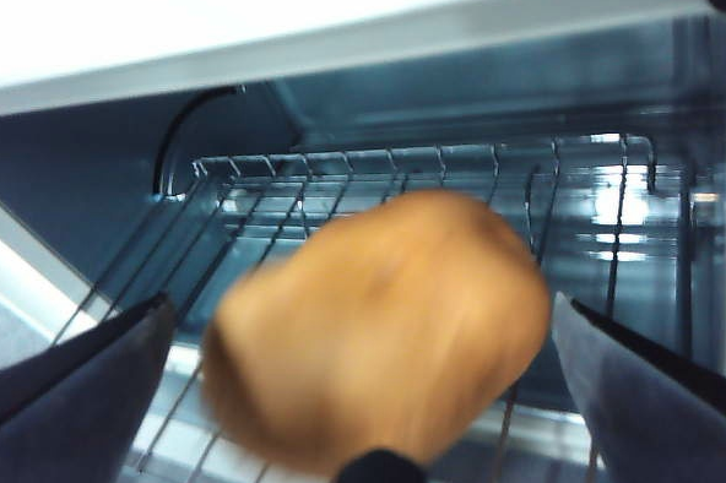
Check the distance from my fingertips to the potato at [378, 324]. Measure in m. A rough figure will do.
Around 0.02 m to the potato at [378, 324].

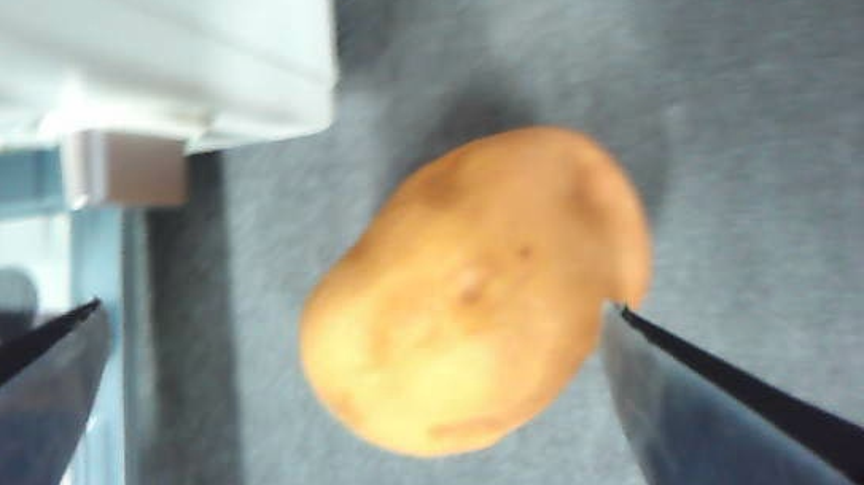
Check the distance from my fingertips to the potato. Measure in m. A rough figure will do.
Around 0.03 m to the potato.

